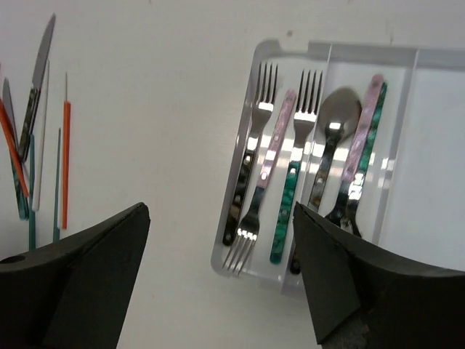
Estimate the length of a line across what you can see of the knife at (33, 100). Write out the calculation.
True size ≈ 23.0 cm
Opposite edges: (21, 160), (50, 18)
Size in the image = √((50 - 21)² + (160 - 18)²) = 145 px
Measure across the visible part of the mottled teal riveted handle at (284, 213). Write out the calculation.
True size ≈ 11.7 cm
Opposite edges: (274, 263), (295, 161)
Size in the image = √((295 - 274)² + (263 - 161)²) = 104 px
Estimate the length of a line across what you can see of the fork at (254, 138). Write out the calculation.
True size ≈ 21.3 cm
Opposite edges: (233, 241), (271, 63)
Size in the image = √((271 - 233)² + (241 - 63)²) = 182 px
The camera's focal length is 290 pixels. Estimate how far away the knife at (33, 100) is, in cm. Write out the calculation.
Depth = focal length · true size / size in the image = 290 · 23.0 / 145 = 46.0 cm
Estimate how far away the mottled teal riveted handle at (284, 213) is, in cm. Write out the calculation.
Depth = focal length · true size / size in the image = 290 · 11.7 / 104 = 32.6 cm
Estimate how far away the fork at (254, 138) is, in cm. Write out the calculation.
Depth = focal length · true size / size in the image = 290 · 21.3 / 182 = 33.9 cm
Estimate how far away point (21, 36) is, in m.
0.46
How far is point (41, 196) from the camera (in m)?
0.43
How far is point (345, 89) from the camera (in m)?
0.31
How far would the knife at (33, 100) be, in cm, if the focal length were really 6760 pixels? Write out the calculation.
Depth = focal length · true size / size in the image = 6760 · 23.0 / 145 = 1072.3 cm
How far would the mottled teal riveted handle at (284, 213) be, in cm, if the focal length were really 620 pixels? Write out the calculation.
Depth = focal length · true size / size in the image = 620 · 11.7 / 104 = 69.8 cm
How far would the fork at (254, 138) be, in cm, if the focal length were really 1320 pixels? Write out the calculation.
Depth = focal length · true size / size in the image = 1320 · 21.3 / 182 = 154.5 cm
